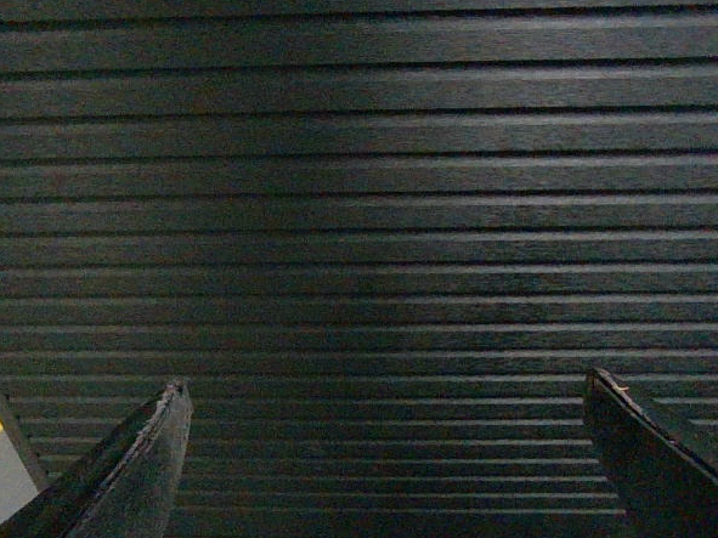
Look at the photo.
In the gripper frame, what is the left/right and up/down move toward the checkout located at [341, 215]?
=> Left: 0.7 cm, then down: 4.7 cm
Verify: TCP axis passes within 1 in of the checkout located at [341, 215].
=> No
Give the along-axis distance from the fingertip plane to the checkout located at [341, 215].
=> 19.0 cm
